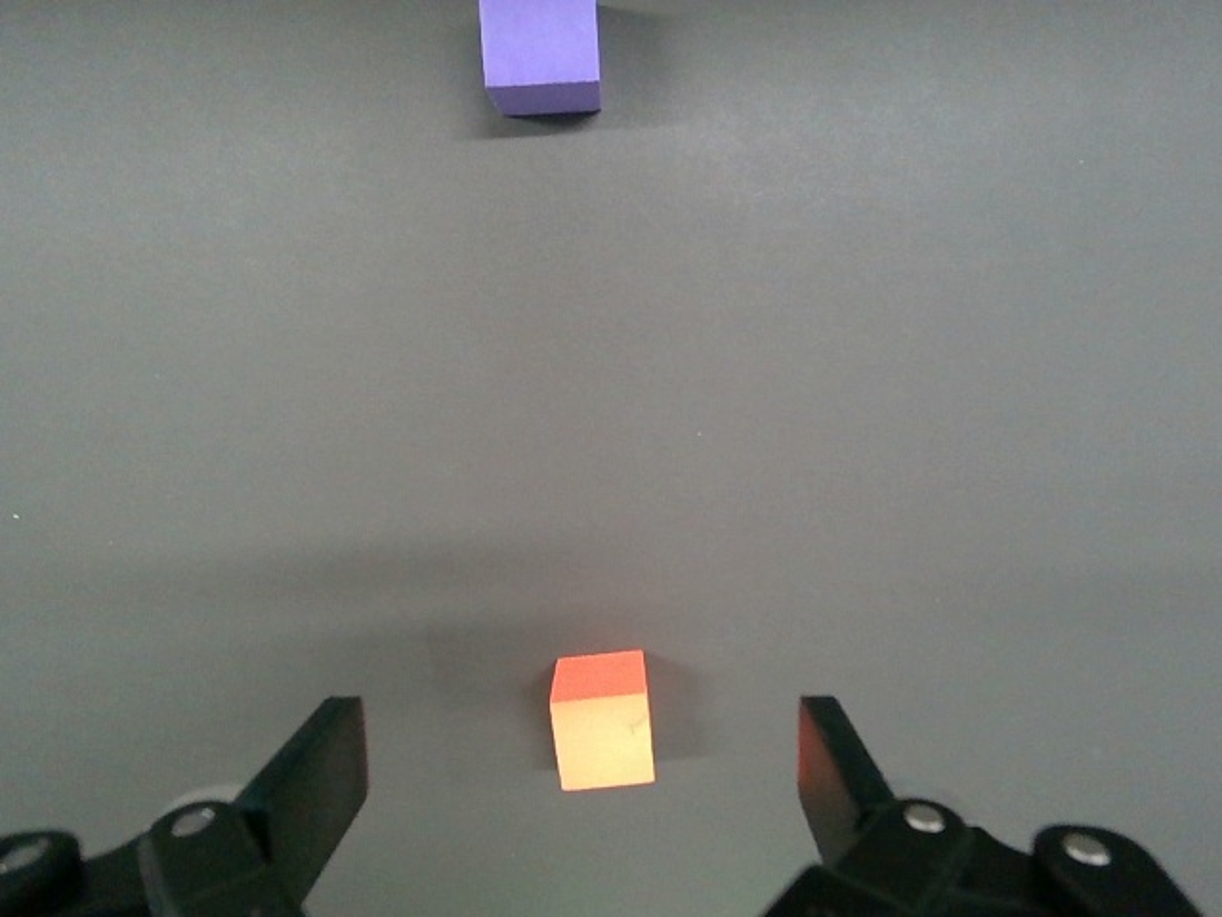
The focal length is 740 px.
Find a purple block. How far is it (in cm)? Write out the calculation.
Location: (541, 42)
Opposite edges: (483, 59), (598, 54)
Apparent size = √((598 − 483)² + (59 − 54)²) = 115 px
Actual size ≈ 6.0 cm
Depth = focal length × actual size / apparent size = 740 × 6.0 / 115 = 38.6 cm
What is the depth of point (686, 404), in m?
0.483
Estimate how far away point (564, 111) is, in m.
0.442
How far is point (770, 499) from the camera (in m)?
0.495
